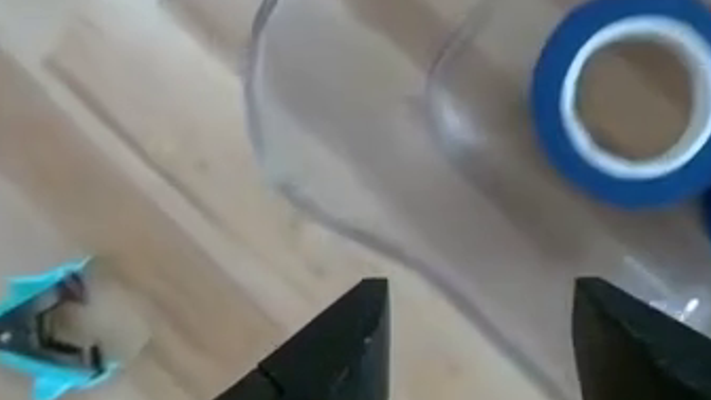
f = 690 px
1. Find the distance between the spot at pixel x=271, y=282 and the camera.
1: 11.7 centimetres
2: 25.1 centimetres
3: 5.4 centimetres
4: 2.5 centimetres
2: 25.1 centimetres
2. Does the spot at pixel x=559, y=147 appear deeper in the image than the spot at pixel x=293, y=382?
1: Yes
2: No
1: Yes
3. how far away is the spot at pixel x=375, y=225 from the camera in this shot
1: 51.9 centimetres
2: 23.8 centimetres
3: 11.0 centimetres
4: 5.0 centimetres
2: 23.8 centimetres
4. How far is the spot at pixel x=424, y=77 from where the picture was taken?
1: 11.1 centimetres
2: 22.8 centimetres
2: 22.8 centimetres
